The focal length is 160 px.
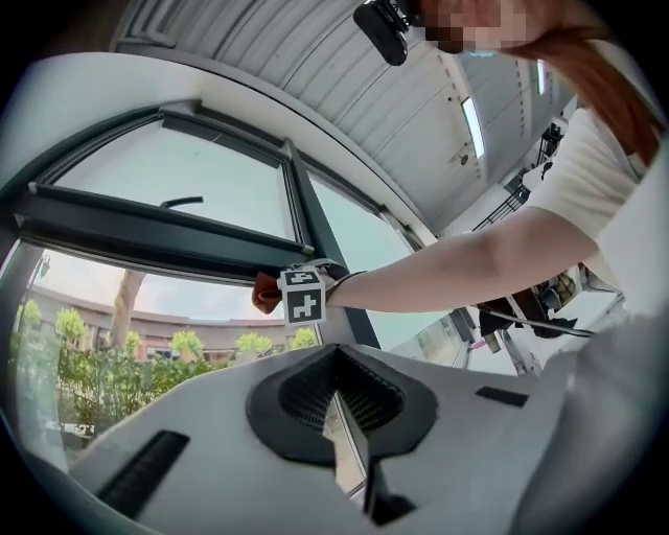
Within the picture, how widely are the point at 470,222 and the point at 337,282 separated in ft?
15.633

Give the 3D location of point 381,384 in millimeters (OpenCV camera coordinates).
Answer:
(21, 56, 63)

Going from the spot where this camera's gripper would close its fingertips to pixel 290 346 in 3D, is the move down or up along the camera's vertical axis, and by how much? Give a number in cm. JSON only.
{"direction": "down", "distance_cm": 14.8}

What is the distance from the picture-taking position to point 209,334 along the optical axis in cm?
26.9

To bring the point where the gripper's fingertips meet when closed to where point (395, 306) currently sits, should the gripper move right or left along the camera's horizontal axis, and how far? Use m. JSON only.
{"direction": "right", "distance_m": 0.078}

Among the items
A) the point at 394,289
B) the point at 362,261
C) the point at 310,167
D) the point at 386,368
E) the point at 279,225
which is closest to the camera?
the point at 386,368

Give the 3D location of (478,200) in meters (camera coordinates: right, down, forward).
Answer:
(3.876, -1.810, 3.259)

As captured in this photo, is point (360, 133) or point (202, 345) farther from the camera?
point (360, 133)

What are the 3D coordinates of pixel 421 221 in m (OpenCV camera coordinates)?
(1.746, -0.925, 2.929)

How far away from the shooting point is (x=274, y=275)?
0.383m

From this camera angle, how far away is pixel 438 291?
0.178m

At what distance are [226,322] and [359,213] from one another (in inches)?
50.79

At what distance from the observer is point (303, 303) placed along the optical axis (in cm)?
23.3

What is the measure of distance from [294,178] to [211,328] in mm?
739

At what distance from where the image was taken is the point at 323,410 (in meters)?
0.083

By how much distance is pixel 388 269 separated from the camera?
0.744 feet

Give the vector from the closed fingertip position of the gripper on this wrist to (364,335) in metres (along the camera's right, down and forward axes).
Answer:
(0.056, 0.105, 0.228)

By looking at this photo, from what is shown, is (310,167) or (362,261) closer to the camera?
(362,261)

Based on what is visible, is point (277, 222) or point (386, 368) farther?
point (277, 222)

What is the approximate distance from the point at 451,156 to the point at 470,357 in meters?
3.189

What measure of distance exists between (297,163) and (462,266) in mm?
989

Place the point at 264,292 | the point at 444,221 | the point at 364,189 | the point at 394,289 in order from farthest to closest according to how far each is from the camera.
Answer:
the point at 444,221 → the point at 364,189 → the point at 264,292 → the point at 394,289

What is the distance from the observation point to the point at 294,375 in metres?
0.067

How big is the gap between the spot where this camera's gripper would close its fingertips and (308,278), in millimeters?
150

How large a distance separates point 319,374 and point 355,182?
2.188 metres

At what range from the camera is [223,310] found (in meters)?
0.316

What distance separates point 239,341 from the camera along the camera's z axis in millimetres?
304
